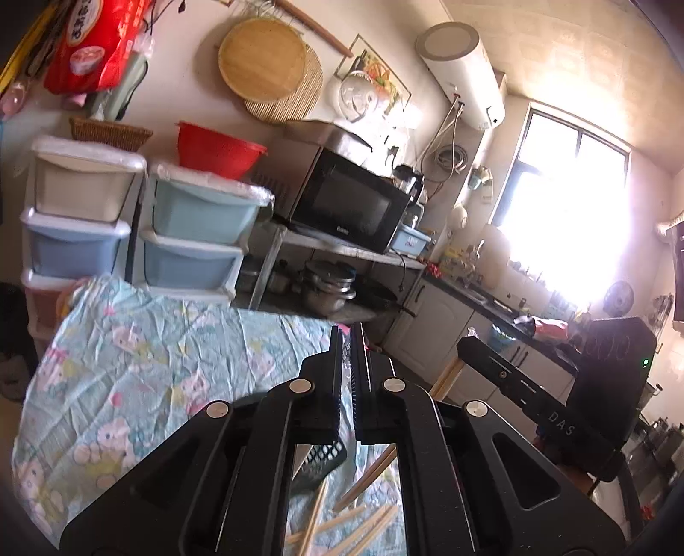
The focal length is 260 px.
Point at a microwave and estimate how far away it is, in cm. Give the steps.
Position in the image: (324, 192)
Opposite edges: (312, 228), (345, 158)
Size in the image = √((345 − 312)² + (228 − 158)²) = 77 px
Actual size ≈ 24.9 cm
Depth = focal length × actual size / size in the image = 260 × 24.9 / 77 = 84.1 cm
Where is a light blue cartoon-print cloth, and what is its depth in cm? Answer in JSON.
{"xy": [131, 363], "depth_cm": 32.5}
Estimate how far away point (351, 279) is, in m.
1.152
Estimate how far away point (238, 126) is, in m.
0.829
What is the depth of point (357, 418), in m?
0.070
